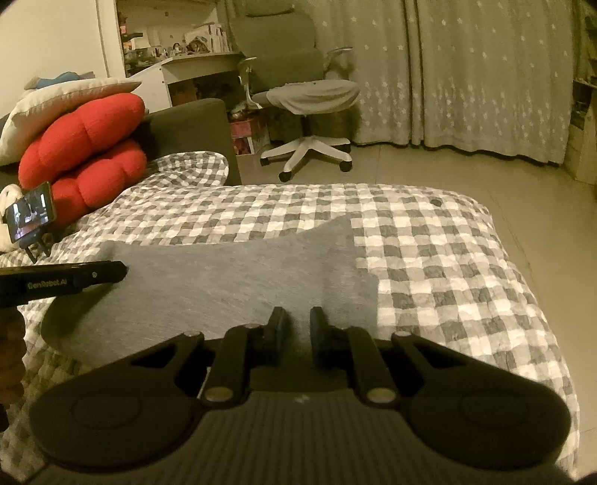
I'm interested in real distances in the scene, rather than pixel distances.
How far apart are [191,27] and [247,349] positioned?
2.233 meters

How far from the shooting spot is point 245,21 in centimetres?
122.0

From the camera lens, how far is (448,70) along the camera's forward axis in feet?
4.095

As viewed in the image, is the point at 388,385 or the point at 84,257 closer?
the point at 388,385

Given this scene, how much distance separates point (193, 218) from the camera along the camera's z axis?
36.0 centimetres

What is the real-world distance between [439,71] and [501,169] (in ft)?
2.334

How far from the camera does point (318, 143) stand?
1485 mm

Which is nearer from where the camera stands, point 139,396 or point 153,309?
point 139,396

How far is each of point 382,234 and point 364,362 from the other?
0.723ft

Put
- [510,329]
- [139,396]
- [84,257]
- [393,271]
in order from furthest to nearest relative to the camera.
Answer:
1. [84,257]
2. [393,271]
3. [510,329]
4. [139,396]

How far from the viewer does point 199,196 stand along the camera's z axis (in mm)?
430

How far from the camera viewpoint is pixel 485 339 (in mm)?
159

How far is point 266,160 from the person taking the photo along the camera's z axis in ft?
5.405

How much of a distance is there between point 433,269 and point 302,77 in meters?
1.591

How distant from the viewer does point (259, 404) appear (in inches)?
2.08

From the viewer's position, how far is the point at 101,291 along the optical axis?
0.203 meters

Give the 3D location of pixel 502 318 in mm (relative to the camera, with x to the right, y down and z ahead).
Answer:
(158, 55, 169)

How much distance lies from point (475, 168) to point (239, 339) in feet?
5.718

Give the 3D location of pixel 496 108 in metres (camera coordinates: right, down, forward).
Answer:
(1.240, -0.878, 1.254)

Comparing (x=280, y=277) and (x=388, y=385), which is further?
(x=280, y=277)

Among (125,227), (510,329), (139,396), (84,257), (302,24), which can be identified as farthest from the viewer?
(302,24)

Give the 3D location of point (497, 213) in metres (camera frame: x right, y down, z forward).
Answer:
(0.885, -0.154, 1.002)

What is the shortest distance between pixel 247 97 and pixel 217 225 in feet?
4.490
